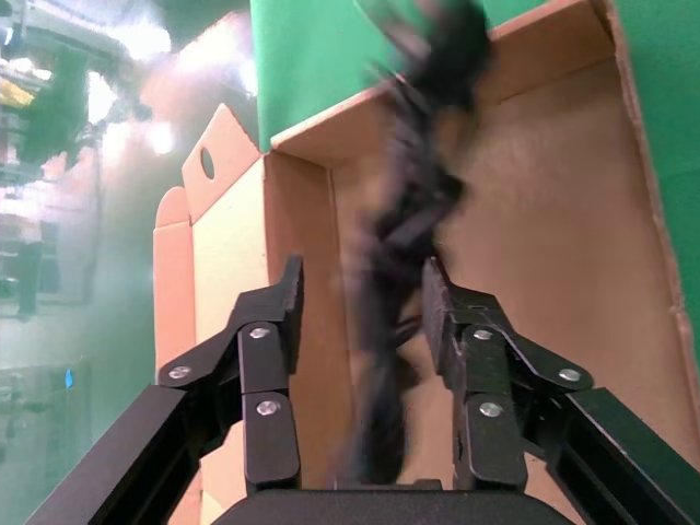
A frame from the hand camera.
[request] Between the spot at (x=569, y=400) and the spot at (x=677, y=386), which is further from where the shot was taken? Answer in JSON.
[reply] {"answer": "spot at (x=677, y=386)"}
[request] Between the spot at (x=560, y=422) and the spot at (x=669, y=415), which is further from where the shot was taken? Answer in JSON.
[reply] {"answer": "spot at (x=669, y=415)"}
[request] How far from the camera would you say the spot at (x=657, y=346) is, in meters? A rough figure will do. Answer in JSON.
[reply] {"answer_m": 0.20}
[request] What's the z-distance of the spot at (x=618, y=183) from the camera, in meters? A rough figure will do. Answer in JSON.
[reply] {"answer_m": 0.21}
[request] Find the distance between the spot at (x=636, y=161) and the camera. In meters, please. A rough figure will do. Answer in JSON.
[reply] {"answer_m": 0.21}
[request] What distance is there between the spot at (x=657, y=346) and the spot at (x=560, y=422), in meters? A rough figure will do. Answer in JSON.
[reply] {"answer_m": 0.13}
